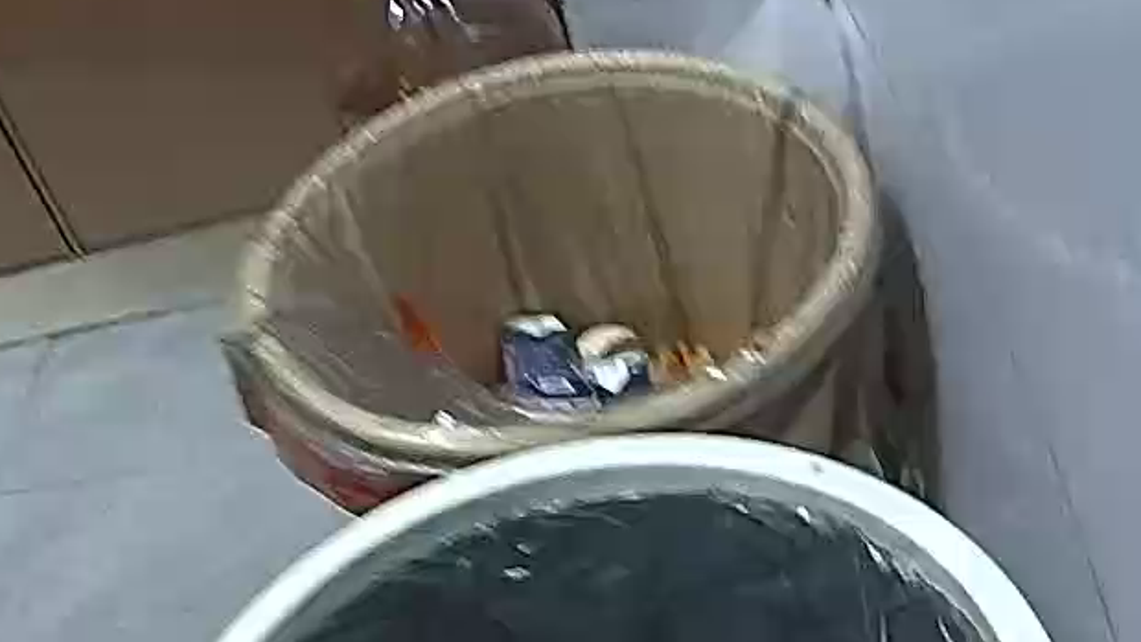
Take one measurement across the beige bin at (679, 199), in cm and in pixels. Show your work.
Physical span ≈ 27.4 cm
Edges: (236, 302), (879, 241)
Span in the image = √((879 − 236)² + (302 − 241)²) = 646 px
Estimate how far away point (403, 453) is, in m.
0.41
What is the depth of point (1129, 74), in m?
0.20
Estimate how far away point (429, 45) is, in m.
0.67
